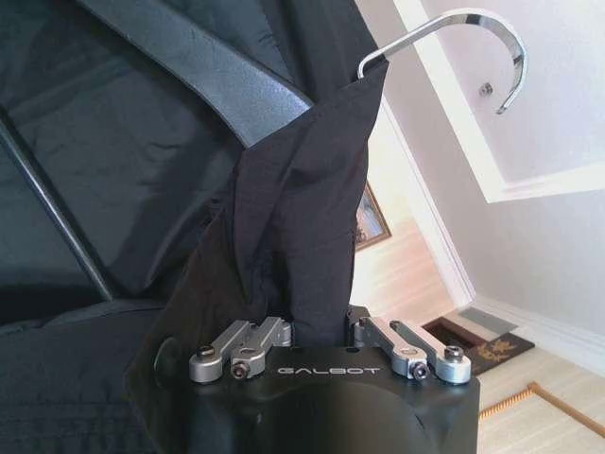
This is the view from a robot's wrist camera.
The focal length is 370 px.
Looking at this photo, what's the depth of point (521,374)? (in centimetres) 227.3 centimetres
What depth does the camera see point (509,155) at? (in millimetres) 2510 millimetres
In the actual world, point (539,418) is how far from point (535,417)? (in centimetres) 2.1 centimetres
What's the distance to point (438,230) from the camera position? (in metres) 3.746 metres
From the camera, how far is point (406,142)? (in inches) 146.8 inches
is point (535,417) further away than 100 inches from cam no
